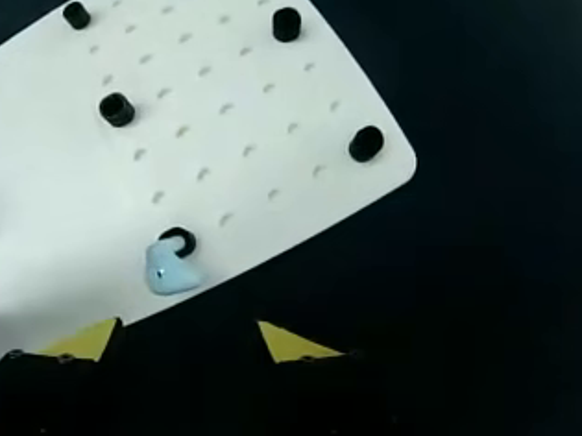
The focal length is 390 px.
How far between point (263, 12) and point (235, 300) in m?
0.125

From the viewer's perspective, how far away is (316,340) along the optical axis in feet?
0.495

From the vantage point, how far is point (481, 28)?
0.571ft

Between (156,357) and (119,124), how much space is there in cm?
9.8

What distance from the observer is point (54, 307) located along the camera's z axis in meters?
0.137

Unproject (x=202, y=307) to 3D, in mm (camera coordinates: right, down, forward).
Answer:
(-34, 36, 149)

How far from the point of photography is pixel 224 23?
15.5cm

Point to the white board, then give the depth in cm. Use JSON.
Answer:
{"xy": [143, 111], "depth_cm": 14.8}

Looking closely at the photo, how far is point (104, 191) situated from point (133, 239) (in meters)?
0.024

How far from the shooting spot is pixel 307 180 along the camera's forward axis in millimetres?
150

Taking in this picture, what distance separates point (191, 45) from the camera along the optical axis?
153mm

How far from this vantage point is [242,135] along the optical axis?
15.0cm

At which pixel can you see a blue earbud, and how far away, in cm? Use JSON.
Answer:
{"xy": [169, 263], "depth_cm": 11.1}

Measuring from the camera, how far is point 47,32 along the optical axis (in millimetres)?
150

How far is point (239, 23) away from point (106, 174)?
3.49 inches

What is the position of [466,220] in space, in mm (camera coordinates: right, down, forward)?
(79, 3, 161)
